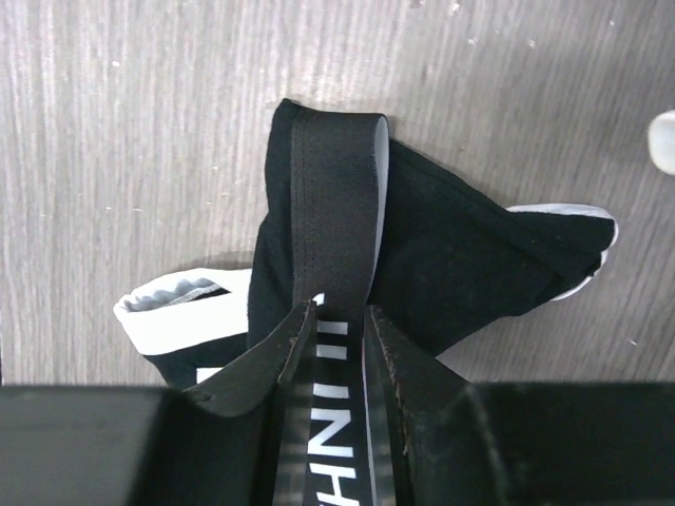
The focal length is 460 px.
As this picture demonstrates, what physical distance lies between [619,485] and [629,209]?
14.8cm

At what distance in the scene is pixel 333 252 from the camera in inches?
5.75

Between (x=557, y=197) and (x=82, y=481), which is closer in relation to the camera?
(x=82, y=481)

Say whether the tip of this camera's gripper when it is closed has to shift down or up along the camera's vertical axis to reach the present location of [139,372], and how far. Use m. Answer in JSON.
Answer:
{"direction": "down", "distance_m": 0.035}

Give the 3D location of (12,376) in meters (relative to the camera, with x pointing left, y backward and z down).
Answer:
(0.162, -0.227, 0.062)

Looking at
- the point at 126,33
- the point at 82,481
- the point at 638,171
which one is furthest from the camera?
the point at 126,33

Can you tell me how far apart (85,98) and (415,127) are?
0.420 ft

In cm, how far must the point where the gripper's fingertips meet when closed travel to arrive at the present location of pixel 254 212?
5.6

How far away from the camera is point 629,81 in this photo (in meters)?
0.141

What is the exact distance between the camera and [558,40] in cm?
14.2

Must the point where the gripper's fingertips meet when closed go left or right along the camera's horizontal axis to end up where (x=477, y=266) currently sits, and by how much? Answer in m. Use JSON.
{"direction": "right", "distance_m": 0.046}

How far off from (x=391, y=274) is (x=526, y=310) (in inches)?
1.91

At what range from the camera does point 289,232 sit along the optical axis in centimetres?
15.3

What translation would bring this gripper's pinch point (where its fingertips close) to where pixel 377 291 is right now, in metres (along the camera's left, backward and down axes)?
(-0.013, -0.001, -0.007)

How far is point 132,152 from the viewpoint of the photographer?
182mm

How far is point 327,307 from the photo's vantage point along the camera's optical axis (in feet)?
0.482

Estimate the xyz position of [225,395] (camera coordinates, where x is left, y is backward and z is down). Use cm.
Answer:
(1.8, -7.4, 2.3)

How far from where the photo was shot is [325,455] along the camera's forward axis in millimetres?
147

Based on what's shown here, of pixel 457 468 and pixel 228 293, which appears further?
pixel 228 293

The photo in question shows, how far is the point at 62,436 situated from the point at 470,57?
153 millimetres

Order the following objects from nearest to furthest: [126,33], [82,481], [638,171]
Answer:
[82,481], [638,171], [126,33]

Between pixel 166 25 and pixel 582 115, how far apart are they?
0.484 ft

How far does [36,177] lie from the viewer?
0.194 metres

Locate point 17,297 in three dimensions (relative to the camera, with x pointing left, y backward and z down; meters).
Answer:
(0.149, -0.213, 0.021)

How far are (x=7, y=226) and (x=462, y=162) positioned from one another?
195 millimetres

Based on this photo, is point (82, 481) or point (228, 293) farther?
point (228, 293)

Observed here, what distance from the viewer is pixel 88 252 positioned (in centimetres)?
19.9
